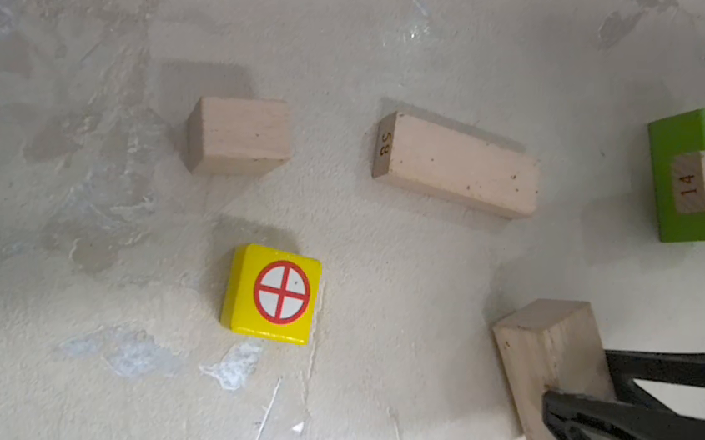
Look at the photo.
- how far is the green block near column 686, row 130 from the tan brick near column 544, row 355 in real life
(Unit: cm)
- Roughly 14.5 cm in a straight line.
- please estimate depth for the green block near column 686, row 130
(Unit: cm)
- Looks like 29.1 cm.
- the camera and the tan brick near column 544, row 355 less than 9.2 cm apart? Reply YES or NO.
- NO
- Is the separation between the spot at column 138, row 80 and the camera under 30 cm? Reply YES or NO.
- YES
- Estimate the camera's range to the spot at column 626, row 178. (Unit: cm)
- Approximately 30.0 cm.
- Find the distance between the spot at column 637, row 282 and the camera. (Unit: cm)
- Roughly 29.8 cm from the viewpoint.
